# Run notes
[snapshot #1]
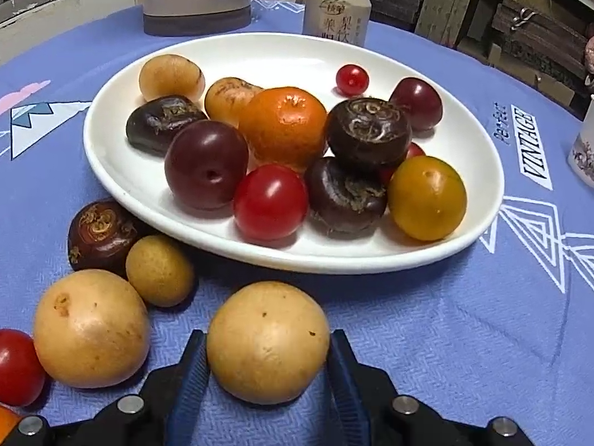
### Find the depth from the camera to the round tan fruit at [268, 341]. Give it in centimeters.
It's about 10.2 centimeters away.

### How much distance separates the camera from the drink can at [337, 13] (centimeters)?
Somewhere near 25.4 centimeters.

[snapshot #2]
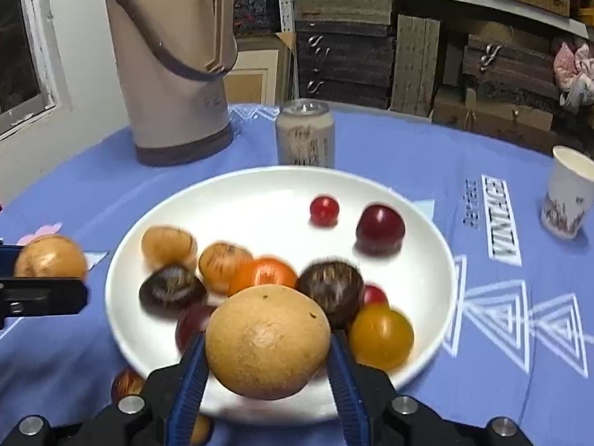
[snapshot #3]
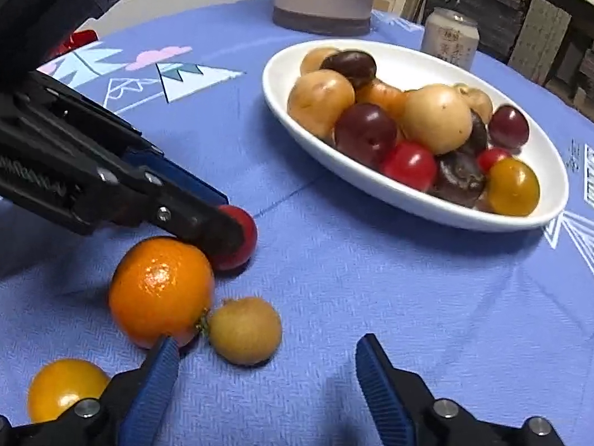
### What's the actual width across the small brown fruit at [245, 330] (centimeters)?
roughly 2.9 centimeters

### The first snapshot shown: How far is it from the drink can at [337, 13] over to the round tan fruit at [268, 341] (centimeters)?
They're about 29.7 centimeters apart.

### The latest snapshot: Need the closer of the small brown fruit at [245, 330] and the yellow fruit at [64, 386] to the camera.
The yellow fruit is closest.

